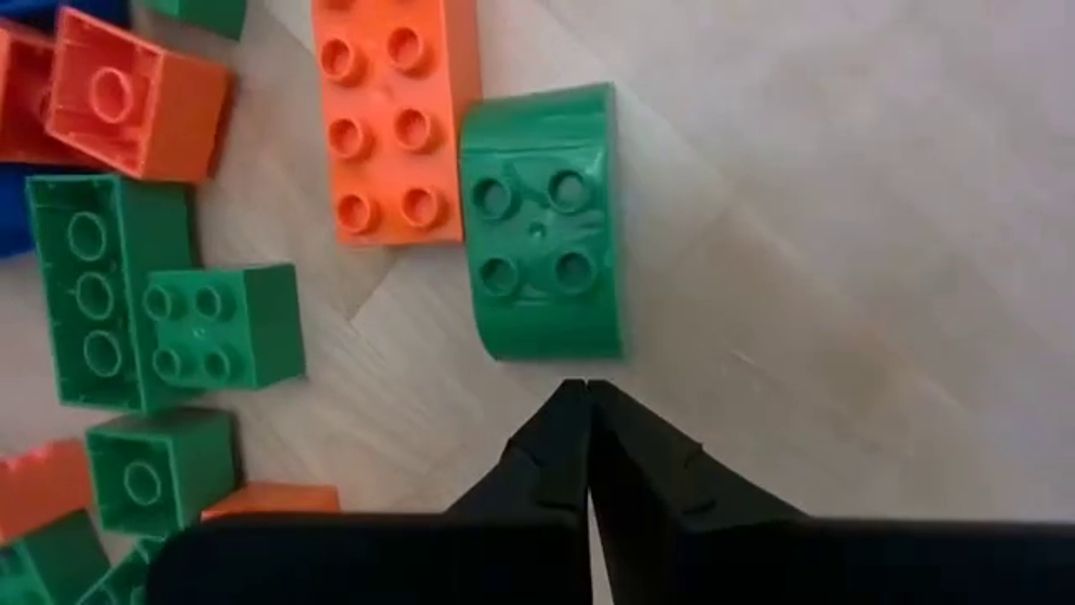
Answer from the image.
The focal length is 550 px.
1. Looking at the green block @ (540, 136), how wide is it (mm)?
About 33 millimeters
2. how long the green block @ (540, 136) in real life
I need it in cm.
About 6.0 centimeters
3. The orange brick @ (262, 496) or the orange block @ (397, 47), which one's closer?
The orange block
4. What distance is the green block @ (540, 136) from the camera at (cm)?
About 11.8 centimeters
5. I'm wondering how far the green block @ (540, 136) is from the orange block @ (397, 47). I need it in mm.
About 37 millimeters
